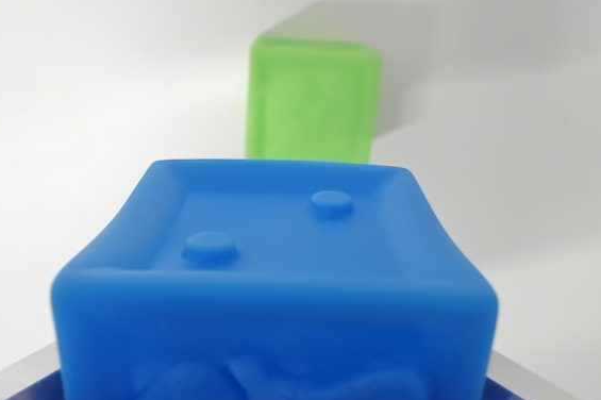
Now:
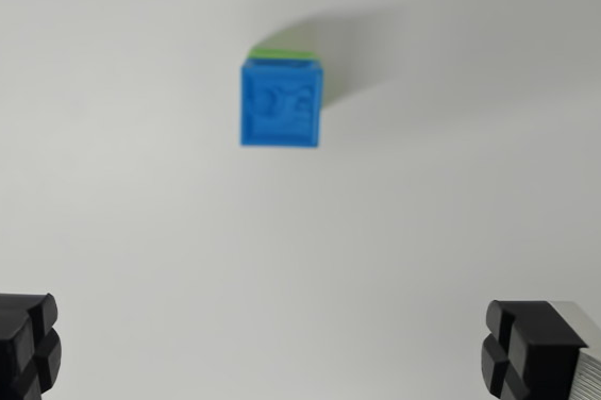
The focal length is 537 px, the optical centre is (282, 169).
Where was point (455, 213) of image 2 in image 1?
[588, 301]
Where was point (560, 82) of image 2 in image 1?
out of view
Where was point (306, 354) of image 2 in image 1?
out of view
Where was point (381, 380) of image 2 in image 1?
out of view
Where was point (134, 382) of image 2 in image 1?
out of view
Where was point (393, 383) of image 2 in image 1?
out of view
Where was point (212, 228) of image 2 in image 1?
hidden
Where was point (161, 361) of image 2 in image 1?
out of view
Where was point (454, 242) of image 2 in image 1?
[583, 345]
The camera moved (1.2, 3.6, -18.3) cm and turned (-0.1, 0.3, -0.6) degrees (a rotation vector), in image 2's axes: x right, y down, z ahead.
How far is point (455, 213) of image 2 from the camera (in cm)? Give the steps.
Match in image 1: (588, 301)
Lens distortion: small
Without the rotation = (588, 301) rotated by (0.1, -0.3, 0.6) degrees = (583, 303)
Parallax in x = 583 - 455 = 128 px
Pixels from centre = 583 - 282 = 301 px
Depth = (focal length × move right - pixels from centre × move ahead) / parallax = (537 × 1.2 - 301 × (-18.3)) / 128 = (644.4 - (-5508.3)) / 128 = 6152.7 / 128 = 48.1 cm
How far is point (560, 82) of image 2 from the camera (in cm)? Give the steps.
Match in image 1: out of view, so can't triangulate
Depth ≈ 45.2 cm
